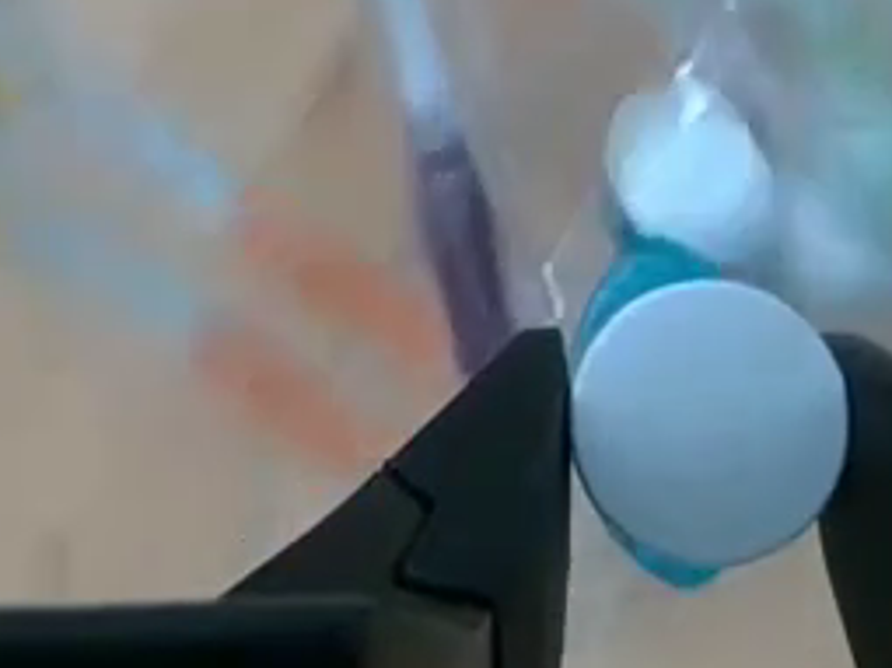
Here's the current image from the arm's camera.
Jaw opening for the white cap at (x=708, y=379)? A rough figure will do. 2 centimeters
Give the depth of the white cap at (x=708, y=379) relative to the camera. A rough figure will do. 9 centimeters
